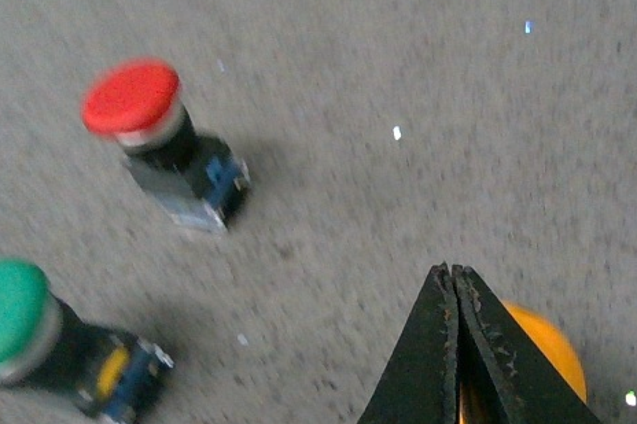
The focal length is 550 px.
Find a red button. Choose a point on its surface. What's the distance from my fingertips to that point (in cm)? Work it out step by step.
Where the fingertips would meet: pixel (430, 283), depth ~ 10.0 cm
Red button: pixel (129, 99), depth ~ 20.4 cm
Ahead = object depth - fingertip depth = 20.4 - 10.0 = 10.4 cm
Right of the fingertips ~ -10.5 cm
Down from the fingertips ~ -4.5 cm
Distance = sqrt(ahead**2 + right**2 + down**2) = sqrt(10.4**2 + (-10.5)**2 + (-4.5)**2) = 15.4 cm
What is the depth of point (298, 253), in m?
0.240
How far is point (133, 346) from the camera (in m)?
0.192
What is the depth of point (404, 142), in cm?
27.0
